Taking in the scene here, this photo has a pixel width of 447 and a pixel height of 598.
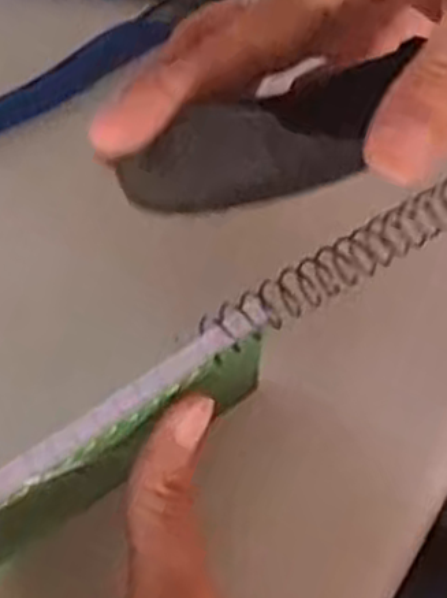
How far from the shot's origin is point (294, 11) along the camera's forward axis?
265mm

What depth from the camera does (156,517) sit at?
266mm

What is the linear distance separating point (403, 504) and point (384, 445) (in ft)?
0.062

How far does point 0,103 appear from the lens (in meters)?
0.365

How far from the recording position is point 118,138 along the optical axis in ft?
0.874

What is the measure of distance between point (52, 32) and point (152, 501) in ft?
0.667

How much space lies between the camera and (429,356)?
34.7 cm

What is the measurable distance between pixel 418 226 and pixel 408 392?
0.074 meters

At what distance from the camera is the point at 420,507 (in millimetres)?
334

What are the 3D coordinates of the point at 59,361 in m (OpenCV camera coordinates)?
(-0.058, 0.022, 0.357)

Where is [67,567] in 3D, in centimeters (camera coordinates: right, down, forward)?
(-4.8, 8.2, 32.0)

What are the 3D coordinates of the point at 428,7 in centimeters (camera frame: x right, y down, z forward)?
(5.6, -7.9, 26.8)

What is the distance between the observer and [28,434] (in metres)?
0.348

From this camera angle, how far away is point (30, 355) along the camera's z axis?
0.356m

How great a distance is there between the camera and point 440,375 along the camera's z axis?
1.134ft
